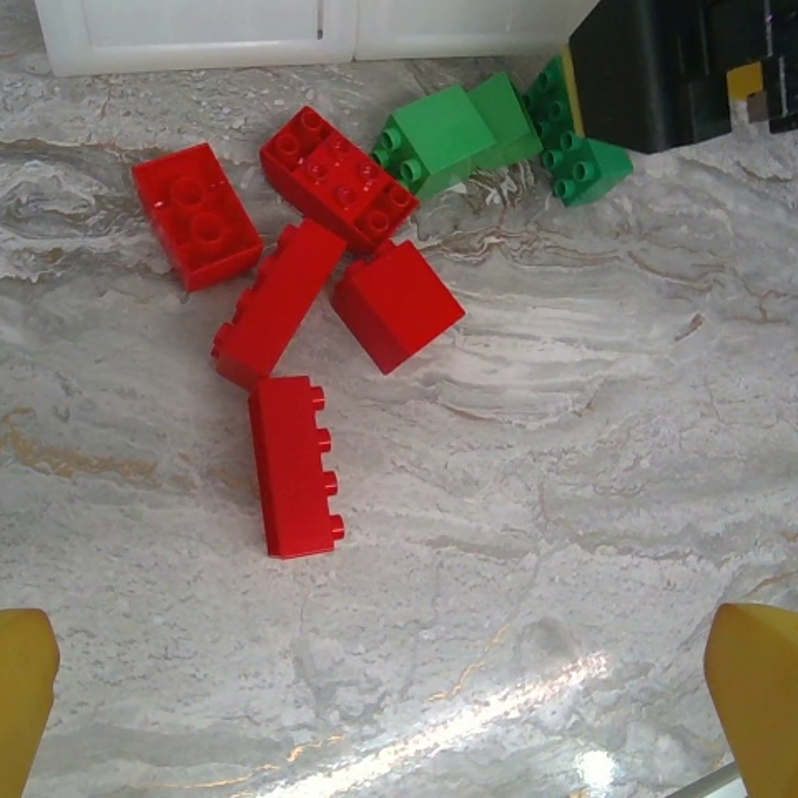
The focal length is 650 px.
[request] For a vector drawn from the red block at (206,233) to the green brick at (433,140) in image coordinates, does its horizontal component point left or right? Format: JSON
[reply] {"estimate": "right"}
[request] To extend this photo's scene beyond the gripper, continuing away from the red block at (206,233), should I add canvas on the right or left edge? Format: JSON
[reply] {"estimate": "right"}
